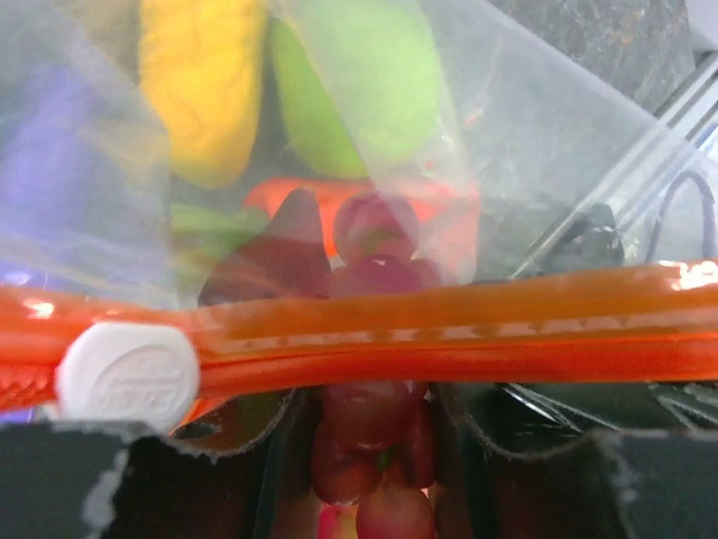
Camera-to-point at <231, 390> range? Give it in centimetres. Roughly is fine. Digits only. 9
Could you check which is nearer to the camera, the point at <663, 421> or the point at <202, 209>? point at <663, 421>
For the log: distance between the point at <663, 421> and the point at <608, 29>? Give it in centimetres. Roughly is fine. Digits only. 38
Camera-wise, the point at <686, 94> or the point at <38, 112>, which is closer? point at <38, 112>
